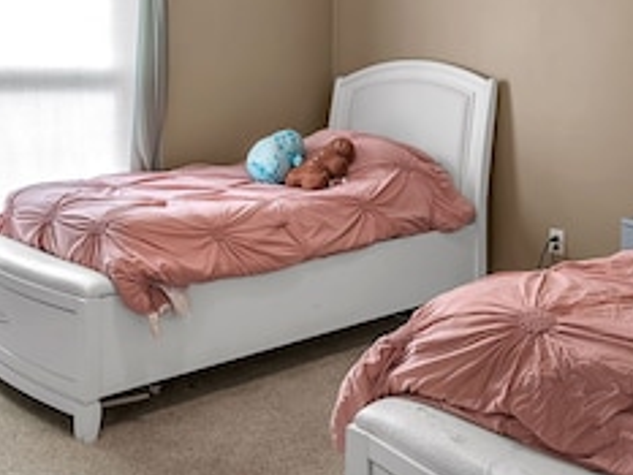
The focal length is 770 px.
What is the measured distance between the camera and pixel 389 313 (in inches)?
143

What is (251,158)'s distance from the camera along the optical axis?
148 inches

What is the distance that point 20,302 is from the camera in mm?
2827

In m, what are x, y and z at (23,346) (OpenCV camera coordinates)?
(-1.07, 0.38, 2.86)

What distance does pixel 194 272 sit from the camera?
109 inches

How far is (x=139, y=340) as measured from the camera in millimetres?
2747

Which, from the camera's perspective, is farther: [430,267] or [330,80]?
[330,80]

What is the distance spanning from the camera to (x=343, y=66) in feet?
15.5

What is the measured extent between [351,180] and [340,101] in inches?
41.1

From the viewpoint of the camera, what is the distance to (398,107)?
4276 millimetres

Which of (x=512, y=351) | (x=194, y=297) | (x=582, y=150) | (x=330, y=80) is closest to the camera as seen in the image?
(x=512, y=351)

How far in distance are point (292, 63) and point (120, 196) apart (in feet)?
6.01

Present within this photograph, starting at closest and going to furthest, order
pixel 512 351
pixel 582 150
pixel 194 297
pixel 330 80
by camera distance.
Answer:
pixel 512 351 < pixel 194 297 < pixel 582 150 < pixel 330 80

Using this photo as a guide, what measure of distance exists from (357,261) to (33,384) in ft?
4.52

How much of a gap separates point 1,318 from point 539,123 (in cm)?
260

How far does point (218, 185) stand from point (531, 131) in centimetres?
160

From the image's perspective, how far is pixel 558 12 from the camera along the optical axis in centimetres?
366

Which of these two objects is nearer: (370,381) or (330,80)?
(370,381)

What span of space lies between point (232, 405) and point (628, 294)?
165 centimetres

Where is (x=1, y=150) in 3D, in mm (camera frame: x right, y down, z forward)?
(-1429, -399, 3416)

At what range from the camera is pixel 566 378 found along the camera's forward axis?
154 cm

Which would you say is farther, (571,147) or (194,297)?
(571,147)

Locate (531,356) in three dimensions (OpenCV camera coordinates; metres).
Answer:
(0.42, 0.22, 1.61)
